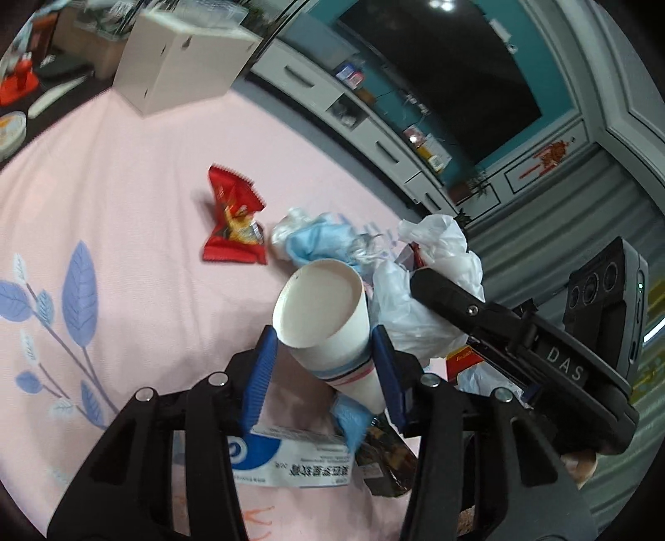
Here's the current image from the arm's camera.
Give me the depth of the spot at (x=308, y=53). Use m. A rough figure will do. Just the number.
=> 1.24
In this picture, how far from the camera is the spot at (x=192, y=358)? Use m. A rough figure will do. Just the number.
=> 0.16
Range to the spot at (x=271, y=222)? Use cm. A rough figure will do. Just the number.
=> 28
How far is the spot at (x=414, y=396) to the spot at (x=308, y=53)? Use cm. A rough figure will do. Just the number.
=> 186
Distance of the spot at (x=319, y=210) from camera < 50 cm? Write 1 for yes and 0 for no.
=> 1
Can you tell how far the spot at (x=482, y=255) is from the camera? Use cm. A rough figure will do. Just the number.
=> 232
